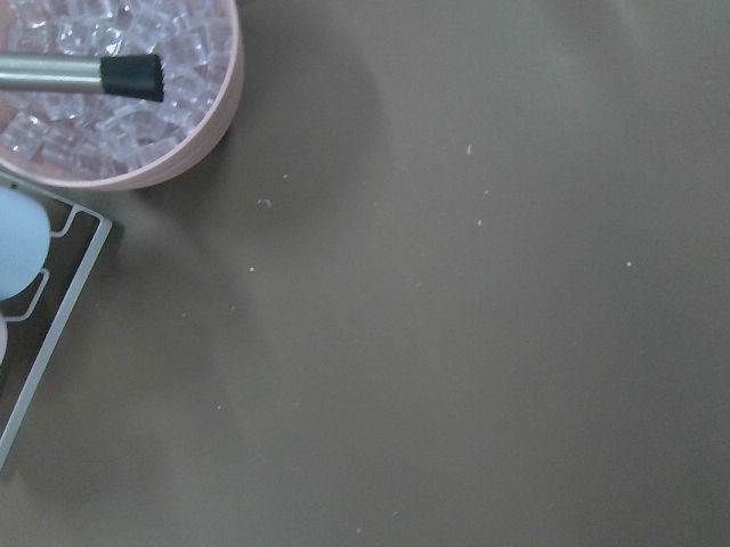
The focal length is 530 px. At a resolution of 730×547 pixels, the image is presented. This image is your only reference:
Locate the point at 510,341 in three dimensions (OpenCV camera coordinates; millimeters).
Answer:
(108, 48, 396)

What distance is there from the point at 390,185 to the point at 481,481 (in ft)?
0.762

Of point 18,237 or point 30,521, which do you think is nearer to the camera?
point 18,237

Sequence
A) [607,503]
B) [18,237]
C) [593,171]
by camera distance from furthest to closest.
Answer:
[593,171]
[607,503]
[18,237]

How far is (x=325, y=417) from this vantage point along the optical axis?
39.9cm

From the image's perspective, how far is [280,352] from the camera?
407 millimetres

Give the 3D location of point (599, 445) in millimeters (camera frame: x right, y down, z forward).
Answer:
(169, 122, 383)

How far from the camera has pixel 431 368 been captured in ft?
1.305

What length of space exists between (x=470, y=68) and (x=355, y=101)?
95 mm

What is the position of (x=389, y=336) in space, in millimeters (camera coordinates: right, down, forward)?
(18, 46, 402)

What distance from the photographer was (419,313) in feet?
1.322

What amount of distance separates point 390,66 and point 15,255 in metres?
0.301

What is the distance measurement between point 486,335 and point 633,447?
0.428ft

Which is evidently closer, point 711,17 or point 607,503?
point 607,503

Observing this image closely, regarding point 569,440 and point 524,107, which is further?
point 524,107

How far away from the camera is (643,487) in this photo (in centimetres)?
37.8

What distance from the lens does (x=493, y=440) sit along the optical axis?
1.276 feet

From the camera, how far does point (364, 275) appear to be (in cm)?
40.9

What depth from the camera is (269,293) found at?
1.355ft

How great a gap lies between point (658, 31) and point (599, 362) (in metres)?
0.263

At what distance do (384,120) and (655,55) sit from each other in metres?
0.216

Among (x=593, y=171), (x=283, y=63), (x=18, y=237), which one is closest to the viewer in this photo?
(x=18, y=237)

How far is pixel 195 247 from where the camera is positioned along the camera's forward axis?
1.382 ft
